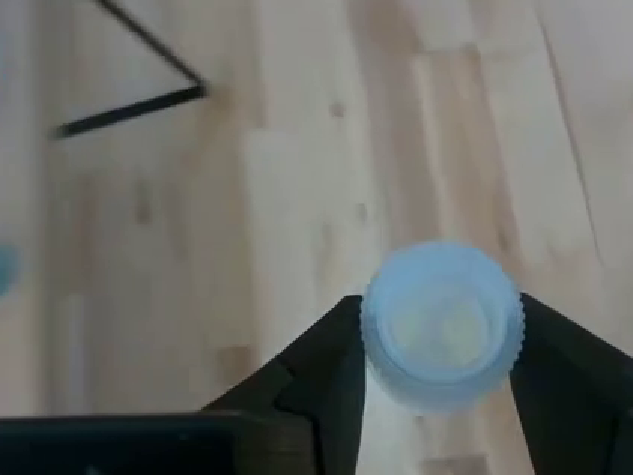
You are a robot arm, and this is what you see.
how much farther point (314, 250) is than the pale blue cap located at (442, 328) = 24.3 centimetres
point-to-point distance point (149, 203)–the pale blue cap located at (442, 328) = 32.7 centimetres
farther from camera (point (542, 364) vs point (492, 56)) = point (492, 56)
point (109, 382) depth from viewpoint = 35.9 centimetres
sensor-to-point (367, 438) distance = 29.3 centimetres
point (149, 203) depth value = 37.6 centimetres
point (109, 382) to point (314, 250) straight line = 17.2 centimetres
